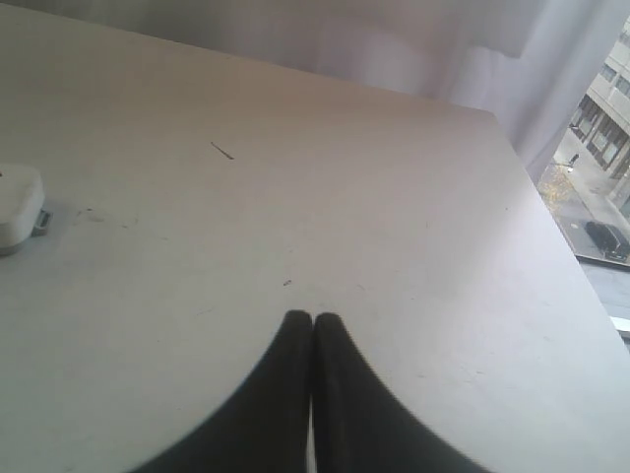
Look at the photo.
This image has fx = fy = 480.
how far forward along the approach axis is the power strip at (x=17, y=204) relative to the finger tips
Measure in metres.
I'd say 0.196 m.

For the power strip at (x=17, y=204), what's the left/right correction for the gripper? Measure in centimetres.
Looks like 18.7 cm left.

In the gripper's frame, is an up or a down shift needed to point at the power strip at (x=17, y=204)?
The gripper should go down.

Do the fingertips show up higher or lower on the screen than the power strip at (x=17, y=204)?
In the 2D image, the fingertips appear lower than the power strip at (x=17, y=204).

